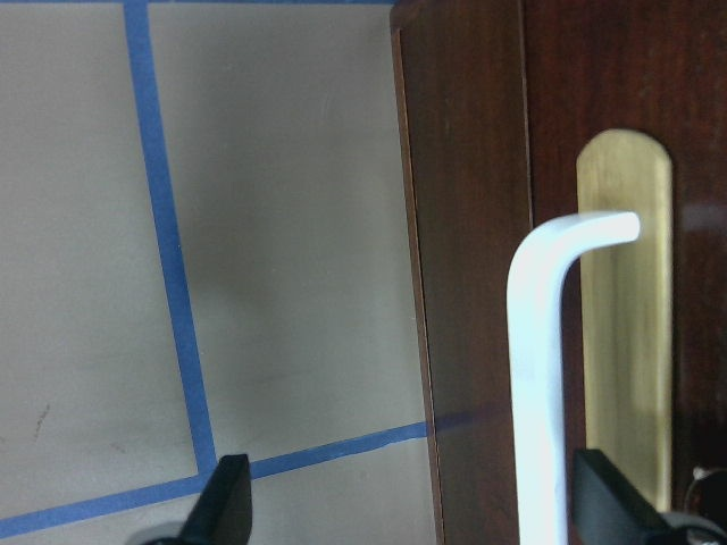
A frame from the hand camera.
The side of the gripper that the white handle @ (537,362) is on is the right.
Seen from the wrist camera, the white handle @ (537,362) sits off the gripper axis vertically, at 3.9 cm up.
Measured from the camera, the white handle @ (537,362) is 13.0 cm away.
